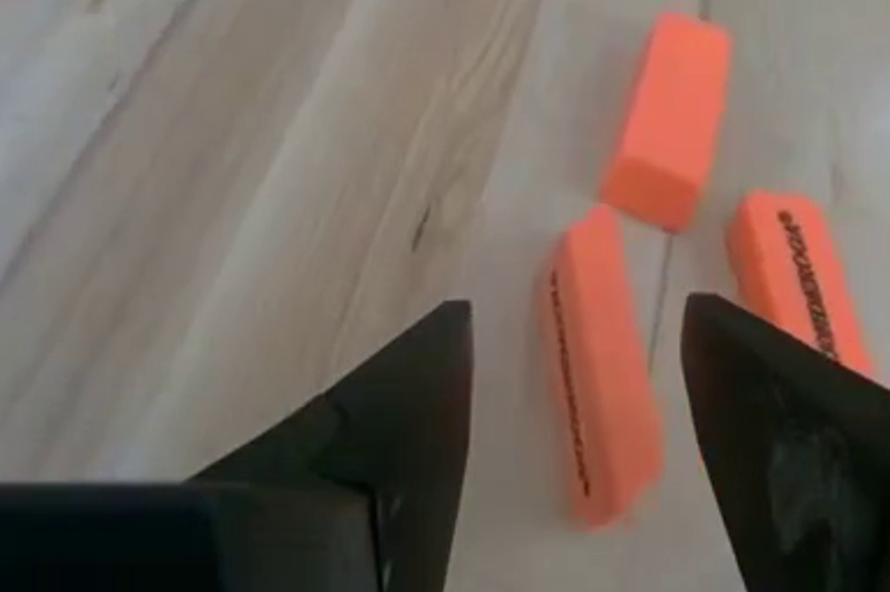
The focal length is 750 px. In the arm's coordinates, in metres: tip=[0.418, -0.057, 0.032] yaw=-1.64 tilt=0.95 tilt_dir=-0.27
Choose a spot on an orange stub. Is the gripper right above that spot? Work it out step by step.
Orange stub: at (588, 317)
Spot straight below the gripper: (510, 420)
Gap right in the picture ≈ 0.009 m
Gap up in the picture ≈ 0.015 m
Picture right, in the arm's axes = (cos(yaw), sin(yaw)) = (cos(-1.64), sin(-1.64)) = (-0.069, -0.998)
Picture up, in the arm's axes = (-sin(yaw), cos(yaw)) = (0.998, -0.069)
Move = gap right · picture right + gap up · picture up = 0.009 · (-0.069, -0.998) + 0.015 · (0.998, -0.069) = (0.014, -0.010) m
Goal = tip + move = (0.418, -0.057) + (0.014, -0.010) = (0.432, -0.067) m
Distance to move = √(0.014² + (-0.010)²) = 0.017 m
Lined up (within 0.02 m)? 0.017 < 0.02, so yes
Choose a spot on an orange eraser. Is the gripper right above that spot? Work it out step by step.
Orange eraser: at (669, 137)
Spot straight below the gripper: (510, 420)
Gap right in the picture ≈ 0.035 m
Gap up in the picture ≈ 0.066 m
Picture right, in the arm's axes = (cos(yaw), sin(yaw)) = (cos(-1.64), sin(-1.64)) = (-0.069, -0.998)
Picture up, in the arm's axes = (-sin(yaw), cos(yaw)) = (0.998, -0.069)
Move = gap right · picture right + gap up · picture up = 0.035 · (-0.069, -0.998) + 0.066 · (0.998, -0.069) = (0.063, -0.039) m
Goal = tip + move = (0.418, -0.057) + (0.063, -0.039) = (0.481, -0.096) m
Distance to move = √(0.063² + (-0.039)²) = 0.074 m
Lined up (within 0.02 m)? 0.074 ≥ 0.02, so no
